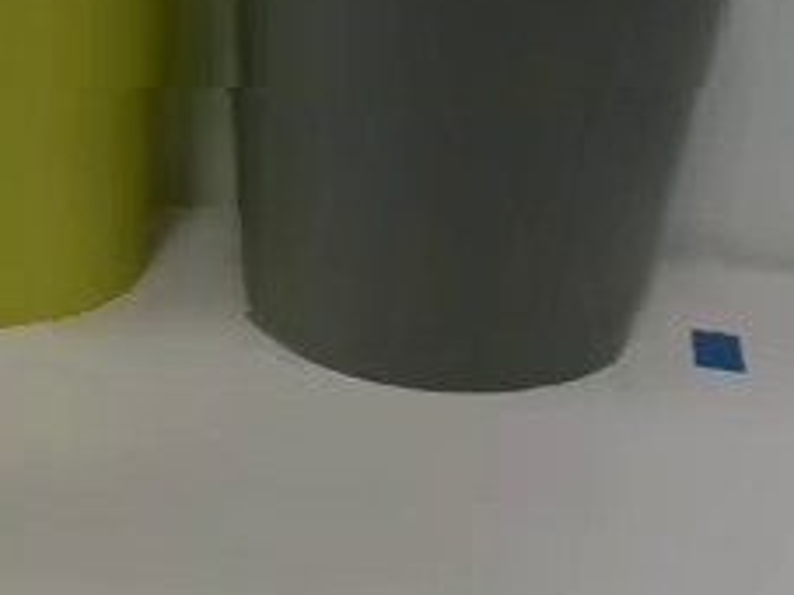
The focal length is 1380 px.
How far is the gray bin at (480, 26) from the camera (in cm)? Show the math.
Physical span: about 16.2 cm
Edges: (238, 37), (703, 63)
Apparent span = sqrt((703 - 238)^2 + (63 - 37)^2) = 466 px
Depth = focal length * physical span / apparent span = 1380 * 16.2 / 466 = 48.0 cm
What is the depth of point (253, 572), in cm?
39.4
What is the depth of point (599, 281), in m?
0.49
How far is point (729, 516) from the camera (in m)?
0.43
